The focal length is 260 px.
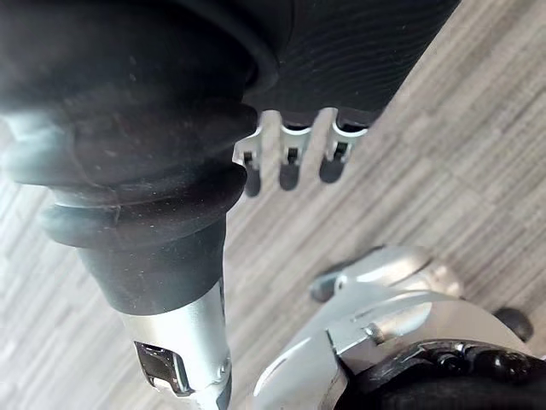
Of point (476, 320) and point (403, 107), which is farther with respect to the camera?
point (403, 107)

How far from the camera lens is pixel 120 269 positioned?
0.063m

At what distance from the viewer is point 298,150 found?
0.192m

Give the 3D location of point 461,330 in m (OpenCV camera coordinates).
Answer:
(0.129, 0.076, 0.166)

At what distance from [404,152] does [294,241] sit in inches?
11.38

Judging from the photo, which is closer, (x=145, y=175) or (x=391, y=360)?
(x=145, y=175)

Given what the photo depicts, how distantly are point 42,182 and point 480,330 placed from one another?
0.772ft

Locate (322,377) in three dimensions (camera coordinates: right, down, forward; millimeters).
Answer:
(36, 100, 157)

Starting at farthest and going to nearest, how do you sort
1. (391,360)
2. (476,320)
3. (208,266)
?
1. (476,320)
2. (391,360)
3. (208,266)

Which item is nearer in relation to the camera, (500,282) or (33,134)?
(33,134)

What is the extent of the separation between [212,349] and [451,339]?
0.457 ft

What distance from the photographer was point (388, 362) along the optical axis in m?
0.142

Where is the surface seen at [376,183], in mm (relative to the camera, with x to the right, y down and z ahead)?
(229, -65, 526)

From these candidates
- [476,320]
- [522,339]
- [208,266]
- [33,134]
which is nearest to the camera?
[33,134]

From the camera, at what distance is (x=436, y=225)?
49.3 cm

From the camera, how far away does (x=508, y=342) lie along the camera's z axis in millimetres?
161

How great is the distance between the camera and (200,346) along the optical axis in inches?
3.22

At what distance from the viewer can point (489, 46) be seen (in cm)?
47.6

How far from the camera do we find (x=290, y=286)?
574 mm

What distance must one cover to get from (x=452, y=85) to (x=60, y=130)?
646mm

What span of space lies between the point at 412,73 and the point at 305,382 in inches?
23.23

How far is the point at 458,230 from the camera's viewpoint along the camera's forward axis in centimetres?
48.2

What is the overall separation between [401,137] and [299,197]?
0.776 feet
